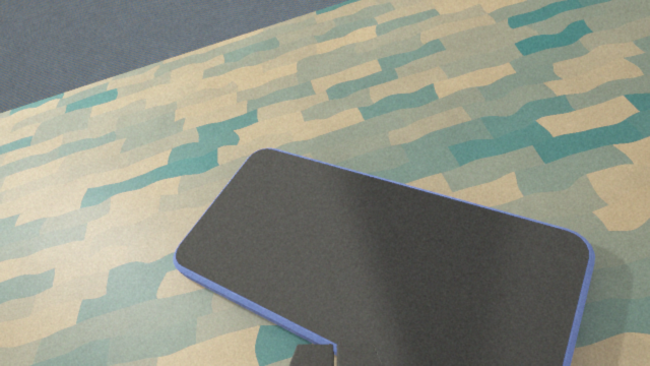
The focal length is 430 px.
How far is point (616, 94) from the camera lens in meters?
0.192

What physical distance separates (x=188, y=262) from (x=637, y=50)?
0.749 ft

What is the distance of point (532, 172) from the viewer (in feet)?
0.581

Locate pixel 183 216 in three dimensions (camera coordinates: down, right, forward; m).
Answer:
(0.016, -0.068, 0.209)

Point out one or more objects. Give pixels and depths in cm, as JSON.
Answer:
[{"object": "phone", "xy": [390, 266], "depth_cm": 15.6}]

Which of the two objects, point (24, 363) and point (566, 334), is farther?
point (24, 363)

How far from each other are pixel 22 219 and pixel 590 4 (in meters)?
0.331

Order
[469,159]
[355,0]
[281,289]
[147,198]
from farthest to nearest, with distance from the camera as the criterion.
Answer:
1. [355,0]
2. [147,198]
3. [469,159]
4. [281,289]

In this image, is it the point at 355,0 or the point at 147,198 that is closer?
the point at 147,198

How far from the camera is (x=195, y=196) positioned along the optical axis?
0.215 meters

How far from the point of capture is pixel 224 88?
0.269 meters

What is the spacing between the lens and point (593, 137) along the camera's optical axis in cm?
18.1

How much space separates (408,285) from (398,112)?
3.88 inches

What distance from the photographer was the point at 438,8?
0.268 m

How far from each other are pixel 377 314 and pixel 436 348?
0.85 inches

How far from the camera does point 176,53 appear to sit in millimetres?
1652

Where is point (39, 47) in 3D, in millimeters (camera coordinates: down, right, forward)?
(-627, -1322, 2001)

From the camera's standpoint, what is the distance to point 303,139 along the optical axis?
0.222 m
